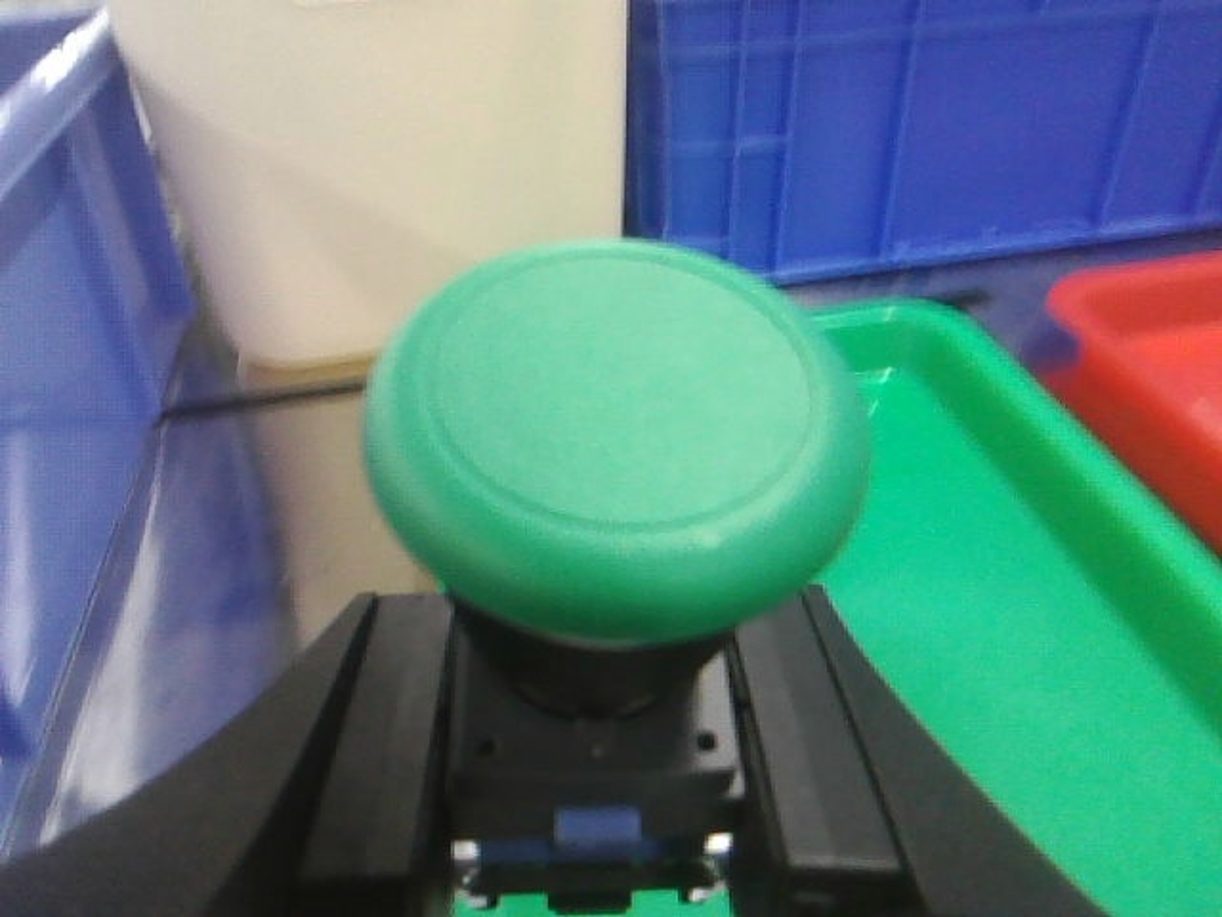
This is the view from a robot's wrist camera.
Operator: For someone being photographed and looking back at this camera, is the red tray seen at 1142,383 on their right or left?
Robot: left
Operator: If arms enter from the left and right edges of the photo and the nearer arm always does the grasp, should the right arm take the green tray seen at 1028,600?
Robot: yes
